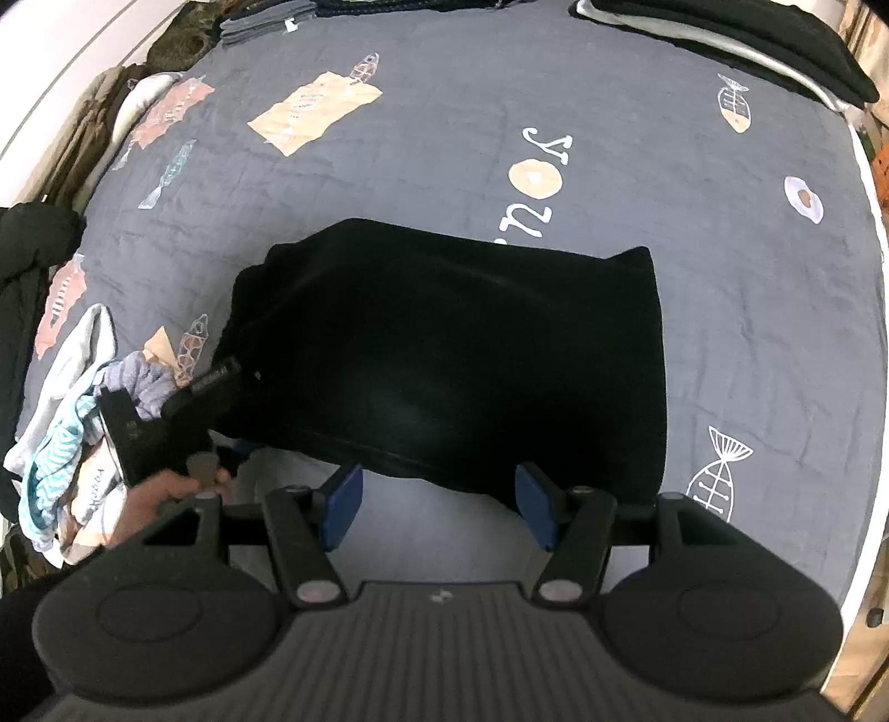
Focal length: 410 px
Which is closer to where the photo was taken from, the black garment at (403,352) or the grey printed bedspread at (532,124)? The black garment, I think.
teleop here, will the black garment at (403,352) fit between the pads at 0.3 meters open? yes
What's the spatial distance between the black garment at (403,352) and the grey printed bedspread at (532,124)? They're about 35.3 centimeters apart.
